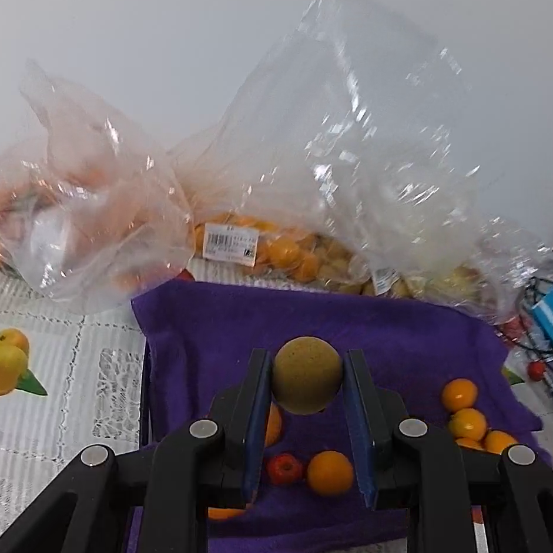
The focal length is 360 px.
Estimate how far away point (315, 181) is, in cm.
19.5
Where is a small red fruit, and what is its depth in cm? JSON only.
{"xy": [283, 468], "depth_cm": 21.4}
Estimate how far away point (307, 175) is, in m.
0.20
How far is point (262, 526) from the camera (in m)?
0.19
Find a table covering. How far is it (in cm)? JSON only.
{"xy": [17, 448], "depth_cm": 16.6}
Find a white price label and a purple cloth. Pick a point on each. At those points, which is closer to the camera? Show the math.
White price label: pixel (229, 243), depth ≈ 35.3 cm
Purple cloth: pixel (207, 330), depth ≈ 29.0 cm
Depths: 29.0 < 35.3
Answer: purple cloth
